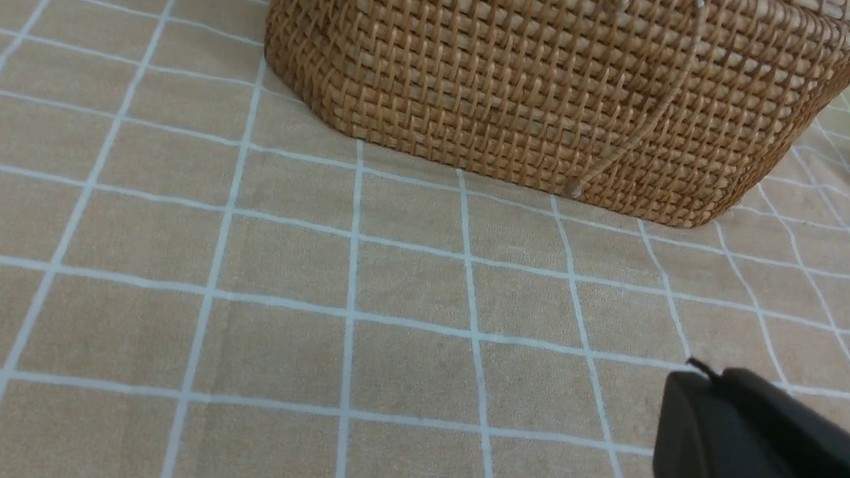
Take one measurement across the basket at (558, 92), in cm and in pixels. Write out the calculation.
Physical span: about 23.6 cm
Opposite edges: (298, 95), (837, 95)
Span in the image = 837 - 298 = 539 px
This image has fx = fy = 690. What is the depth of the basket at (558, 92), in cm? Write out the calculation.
Distance = focal length * physical span / span in the image = 690 * 23.6 / 539 = 30.2 cm
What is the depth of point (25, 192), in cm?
24.0
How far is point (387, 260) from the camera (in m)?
0.276
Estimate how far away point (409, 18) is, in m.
0.274
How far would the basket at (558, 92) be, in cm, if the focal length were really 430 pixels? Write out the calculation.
Distance = focal length * physical span / span in the image = 430 * 23.6 / 539 = 18.8 cm
